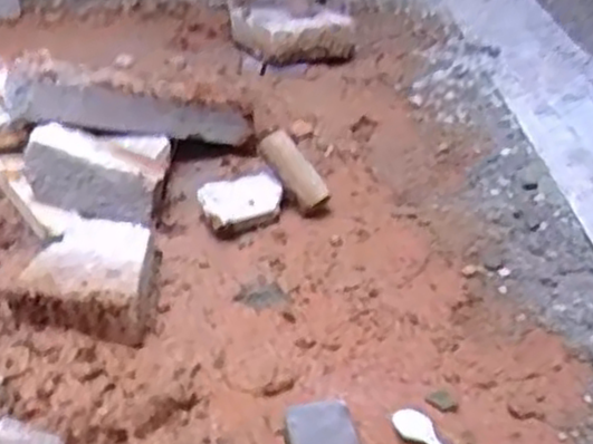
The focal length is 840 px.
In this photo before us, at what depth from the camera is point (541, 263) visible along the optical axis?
121.4 centimetres

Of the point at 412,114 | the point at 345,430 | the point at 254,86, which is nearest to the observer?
the point at 345,430

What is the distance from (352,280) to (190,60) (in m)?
0.962

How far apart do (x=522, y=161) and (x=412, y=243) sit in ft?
0.886

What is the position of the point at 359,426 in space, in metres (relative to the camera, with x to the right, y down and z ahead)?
(0.074, 0.243, 0.997)

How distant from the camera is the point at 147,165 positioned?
135.2 centimetres

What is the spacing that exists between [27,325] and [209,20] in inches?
53.89

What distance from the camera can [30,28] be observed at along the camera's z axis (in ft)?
7.535

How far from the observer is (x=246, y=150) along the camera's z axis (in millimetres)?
1498

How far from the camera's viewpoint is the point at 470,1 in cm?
221.5

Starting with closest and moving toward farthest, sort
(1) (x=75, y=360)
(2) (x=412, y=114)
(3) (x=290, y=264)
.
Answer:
1. (1) (x=75, y=360)
2. (3) (x=290, y=264)
3. (2) (x=412, y=114)

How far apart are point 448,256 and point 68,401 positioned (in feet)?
1.850

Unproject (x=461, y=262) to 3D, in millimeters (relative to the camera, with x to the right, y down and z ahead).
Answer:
(240, 59, 1218)

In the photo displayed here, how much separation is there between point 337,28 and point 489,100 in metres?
0.387

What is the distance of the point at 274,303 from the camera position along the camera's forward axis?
3.823 ft

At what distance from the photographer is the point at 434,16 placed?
2.093 metres

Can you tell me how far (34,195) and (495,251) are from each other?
71.9 centimetres

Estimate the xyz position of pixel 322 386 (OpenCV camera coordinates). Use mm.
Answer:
(32, 205, 1047)

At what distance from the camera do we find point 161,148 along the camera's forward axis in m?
1.459

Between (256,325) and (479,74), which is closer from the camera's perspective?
(256,325)

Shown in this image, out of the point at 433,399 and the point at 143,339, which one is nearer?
the point at 433,399

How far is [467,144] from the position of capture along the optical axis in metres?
1.508

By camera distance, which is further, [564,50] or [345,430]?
[564,50]
